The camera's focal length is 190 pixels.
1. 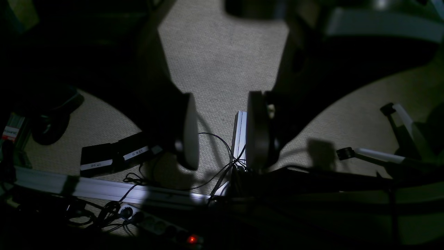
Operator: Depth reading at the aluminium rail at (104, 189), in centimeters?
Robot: Somewhere near 37.3 cm.
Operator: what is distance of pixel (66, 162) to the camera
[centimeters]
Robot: The depth is 41.8 cm.
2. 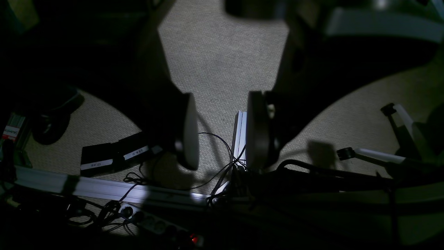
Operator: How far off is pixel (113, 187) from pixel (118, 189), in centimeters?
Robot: approx 1.1 cm
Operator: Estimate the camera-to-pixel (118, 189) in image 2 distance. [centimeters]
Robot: About 37.2 cm.
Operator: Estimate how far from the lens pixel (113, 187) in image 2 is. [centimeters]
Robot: It's roughly 37.2 cm from the lens.
